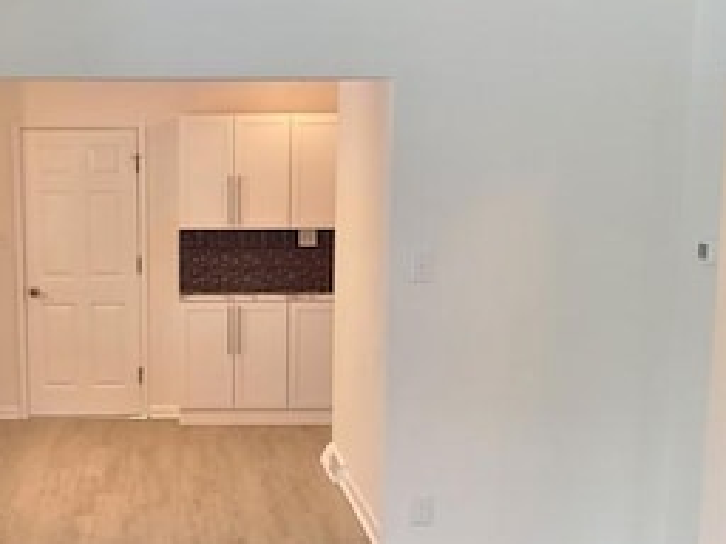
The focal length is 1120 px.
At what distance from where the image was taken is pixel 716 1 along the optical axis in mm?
4496

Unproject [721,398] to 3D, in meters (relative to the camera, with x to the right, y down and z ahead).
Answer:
(1.33, 0.49, 4.45)

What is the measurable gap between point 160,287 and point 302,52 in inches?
157

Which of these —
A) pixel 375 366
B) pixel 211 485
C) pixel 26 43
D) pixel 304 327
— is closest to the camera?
pixel 26 43

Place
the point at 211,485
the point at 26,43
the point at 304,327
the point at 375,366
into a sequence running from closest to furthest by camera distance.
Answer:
the point at 26,43 < the point at 375,366 < the point at 211,485 < the point at 304,327

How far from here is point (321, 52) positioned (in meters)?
4.45

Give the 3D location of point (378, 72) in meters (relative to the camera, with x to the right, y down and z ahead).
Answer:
(0.04, -0.76, 4.52)

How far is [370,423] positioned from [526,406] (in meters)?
0.94

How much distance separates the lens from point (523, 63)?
15.1ft

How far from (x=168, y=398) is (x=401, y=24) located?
4.42 metres

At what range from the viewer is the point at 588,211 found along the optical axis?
4.66 meters

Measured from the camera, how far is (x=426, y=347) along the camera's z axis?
4570 mm

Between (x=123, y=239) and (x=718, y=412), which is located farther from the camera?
(x=123, y=239)

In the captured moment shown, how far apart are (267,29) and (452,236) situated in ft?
3.51

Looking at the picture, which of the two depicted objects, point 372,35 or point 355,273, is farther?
point 355,273

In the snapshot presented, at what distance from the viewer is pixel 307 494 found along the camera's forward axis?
6092 millimetres

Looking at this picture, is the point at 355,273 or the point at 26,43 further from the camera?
the point at 355,273

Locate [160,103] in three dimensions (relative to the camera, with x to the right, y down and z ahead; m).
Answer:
(-1.46, -1.19, 8.08)

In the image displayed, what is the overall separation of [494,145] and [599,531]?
1.64 metres

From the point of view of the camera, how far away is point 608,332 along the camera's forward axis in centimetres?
470

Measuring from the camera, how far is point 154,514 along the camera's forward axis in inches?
220

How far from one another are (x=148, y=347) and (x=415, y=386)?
4.01 metres

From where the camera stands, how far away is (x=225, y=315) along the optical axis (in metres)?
7.82
